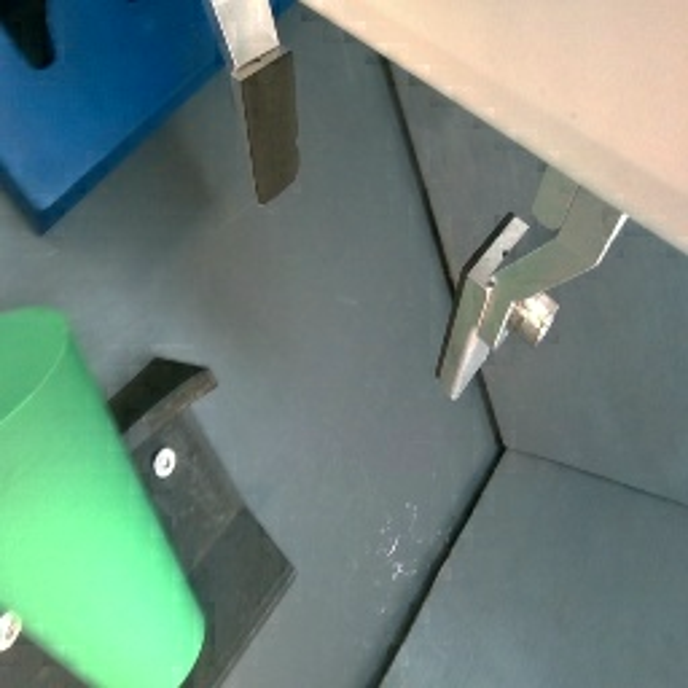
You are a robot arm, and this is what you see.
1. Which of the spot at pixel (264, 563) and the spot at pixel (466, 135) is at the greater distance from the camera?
The spot at pixel (466, 135)
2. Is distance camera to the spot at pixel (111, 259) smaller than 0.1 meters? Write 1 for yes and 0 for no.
0
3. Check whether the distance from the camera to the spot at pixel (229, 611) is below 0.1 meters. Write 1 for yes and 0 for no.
0
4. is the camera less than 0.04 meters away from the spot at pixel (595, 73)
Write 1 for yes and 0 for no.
0
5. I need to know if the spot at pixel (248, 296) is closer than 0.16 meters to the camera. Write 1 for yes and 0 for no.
0
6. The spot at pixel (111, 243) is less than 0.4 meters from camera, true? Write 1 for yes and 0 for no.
1
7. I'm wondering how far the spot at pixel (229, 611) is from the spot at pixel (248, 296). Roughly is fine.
About 0.12 meters
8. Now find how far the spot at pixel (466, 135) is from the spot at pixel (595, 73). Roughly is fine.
About 0.25 meters
